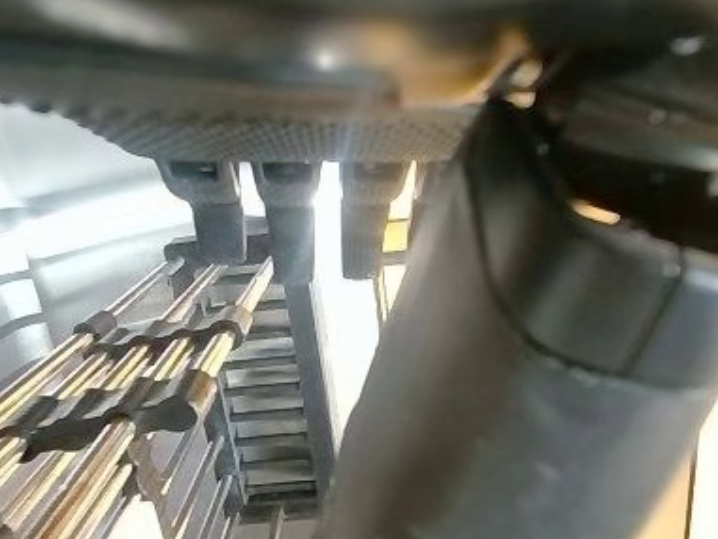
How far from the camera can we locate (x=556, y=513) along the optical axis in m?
0.055

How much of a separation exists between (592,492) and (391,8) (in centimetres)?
4.9

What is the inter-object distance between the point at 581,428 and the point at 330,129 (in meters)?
0.046

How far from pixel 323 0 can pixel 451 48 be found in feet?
0.042

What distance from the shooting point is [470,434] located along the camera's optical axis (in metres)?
0.054

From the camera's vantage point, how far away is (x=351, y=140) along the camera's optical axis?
0.255ft

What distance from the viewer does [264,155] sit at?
88 mm

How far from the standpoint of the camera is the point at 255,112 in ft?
0.227

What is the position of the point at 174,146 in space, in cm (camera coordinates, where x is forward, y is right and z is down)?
(8.3, -2.6, -1.7)

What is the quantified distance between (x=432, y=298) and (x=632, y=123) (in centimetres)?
2.7

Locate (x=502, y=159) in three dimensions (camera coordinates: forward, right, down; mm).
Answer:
(55, 13, -10)

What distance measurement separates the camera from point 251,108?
68 millimetres

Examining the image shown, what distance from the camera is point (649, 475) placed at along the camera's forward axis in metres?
0.054

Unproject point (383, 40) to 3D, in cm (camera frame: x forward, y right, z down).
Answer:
(5.6, 0.2, -2.1)

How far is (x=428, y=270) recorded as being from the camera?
59 millimetres

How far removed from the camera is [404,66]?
58 millimetres
